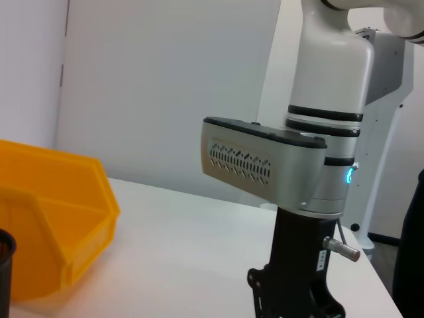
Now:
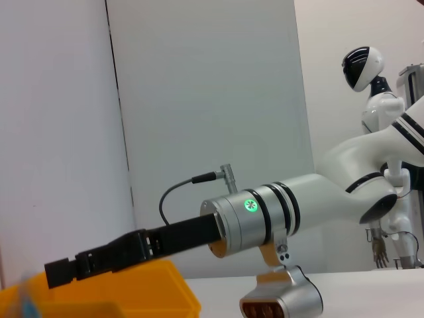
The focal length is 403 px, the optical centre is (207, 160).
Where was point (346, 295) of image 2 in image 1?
[253, 228]
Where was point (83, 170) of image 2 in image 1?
[12, 27]
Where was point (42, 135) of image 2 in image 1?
out of view
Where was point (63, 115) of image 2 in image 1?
out of view
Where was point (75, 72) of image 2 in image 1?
out of view
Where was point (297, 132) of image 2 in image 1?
[256, 60]
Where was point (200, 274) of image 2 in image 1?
[116, 173]
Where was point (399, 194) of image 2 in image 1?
hidden
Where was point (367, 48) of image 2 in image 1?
out of view
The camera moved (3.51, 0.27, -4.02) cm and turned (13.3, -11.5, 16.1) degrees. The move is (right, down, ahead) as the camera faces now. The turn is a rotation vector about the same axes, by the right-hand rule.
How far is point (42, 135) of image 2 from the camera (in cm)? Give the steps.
Same point in image 1: out of view, so can't triangulate
Estimated depth ~ 62.4 cm
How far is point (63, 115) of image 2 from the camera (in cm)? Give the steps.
Same point in image 1: out of view, so can't triangulate
Estimated depth ~ 68.5 cm
